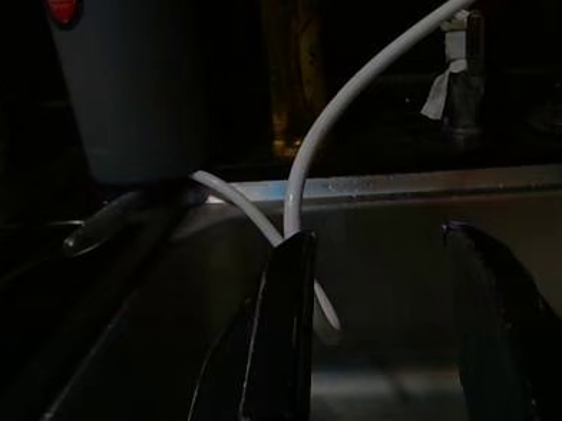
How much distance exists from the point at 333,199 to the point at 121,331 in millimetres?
209

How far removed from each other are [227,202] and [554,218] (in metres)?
0.281

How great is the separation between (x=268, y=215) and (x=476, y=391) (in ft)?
1.408

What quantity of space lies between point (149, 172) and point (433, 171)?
0.799ft

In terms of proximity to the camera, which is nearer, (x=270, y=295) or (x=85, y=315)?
(x=270, y=295)

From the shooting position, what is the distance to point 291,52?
500 millimetres

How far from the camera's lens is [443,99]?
50.0cm

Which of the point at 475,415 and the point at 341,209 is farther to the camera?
the point at 341,209

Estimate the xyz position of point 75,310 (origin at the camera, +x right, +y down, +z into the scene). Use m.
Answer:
(-0.116, 0.056, 0.352)

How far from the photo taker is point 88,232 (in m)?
0.403

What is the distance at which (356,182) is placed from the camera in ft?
1.673

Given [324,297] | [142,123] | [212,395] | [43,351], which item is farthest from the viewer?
[142,123]

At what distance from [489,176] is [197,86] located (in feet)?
0.869

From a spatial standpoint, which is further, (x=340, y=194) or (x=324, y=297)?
(x=340, y=194)

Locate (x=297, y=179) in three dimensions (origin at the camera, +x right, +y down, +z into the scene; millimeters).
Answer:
(11, -20, 367)

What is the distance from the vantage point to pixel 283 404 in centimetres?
6.9

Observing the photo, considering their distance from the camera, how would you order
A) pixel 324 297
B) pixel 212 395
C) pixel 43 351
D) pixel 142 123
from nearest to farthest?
pixel 212 395
pixel 43 351
pixel 324 297
pixel 142 123

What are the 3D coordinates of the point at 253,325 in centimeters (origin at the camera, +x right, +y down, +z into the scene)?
(-0.3, 1.5, 8.0)

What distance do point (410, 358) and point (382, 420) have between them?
61mm

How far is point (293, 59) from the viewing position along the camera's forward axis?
19.76 inches

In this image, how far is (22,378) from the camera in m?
0.299

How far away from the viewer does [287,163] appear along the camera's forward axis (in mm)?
539

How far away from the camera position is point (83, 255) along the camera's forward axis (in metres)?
0.393
